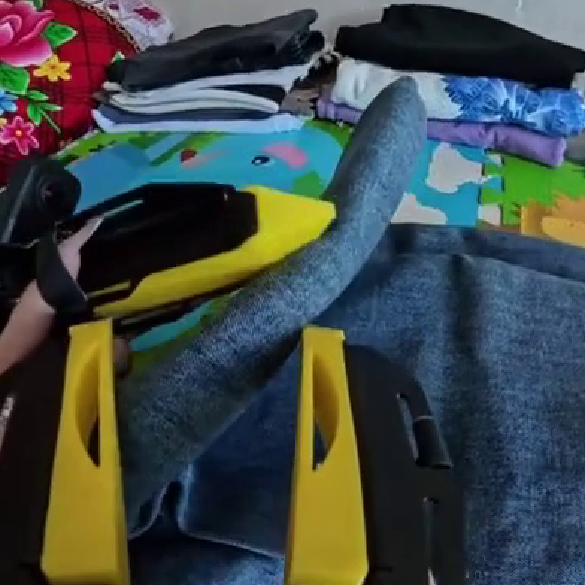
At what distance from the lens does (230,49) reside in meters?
0.741

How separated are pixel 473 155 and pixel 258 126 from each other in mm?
412

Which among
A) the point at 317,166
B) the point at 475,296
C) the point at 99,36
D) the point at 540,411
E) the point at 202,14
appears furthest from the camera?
the point at 202,14

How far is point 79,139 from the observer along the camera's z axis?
86.1cm

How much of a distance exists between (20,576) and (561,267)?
19.48 inches

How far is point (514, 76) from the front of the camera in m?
0.651

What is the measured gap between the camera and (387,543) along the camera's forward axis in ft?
0.209

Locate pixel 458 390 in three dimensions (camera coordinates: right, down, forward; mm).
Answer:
(139, 77, 328)

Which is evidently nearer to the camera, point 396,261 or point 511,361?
point 511,361

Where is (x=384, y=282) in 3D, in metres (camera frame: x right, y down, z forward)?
(0.093, -0.010, 0.419)

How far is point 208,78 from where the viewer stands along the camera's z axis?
2.506 ft

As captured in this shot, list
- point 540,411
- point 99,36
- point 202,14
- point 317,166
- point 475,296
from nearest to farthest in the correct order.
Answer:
point 540,411 < point 475,296 < point 317,166 < point 99,36 < point 202,14

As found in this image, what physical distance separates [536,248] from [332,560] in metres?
0.465

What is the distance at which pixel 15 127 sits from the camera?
70.9cm

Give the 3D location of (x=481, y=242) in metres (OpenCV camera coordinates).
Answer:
(0.209, -0.056, 0.443)

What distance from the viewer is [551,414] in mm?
294

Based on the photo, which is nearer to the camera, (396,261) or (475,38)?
(396,261)

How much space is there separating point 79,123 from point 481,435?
3.207ft

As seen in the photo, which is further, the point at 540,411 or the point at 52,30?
the point at 52,30

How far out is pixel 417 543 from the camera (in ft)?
0.210

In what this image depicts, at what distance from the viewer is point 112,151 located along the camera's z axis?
795mm

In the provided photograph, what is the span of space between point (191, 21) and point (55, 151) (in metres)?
0.678

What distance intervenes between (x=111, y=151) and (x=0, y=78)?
1.131 ft
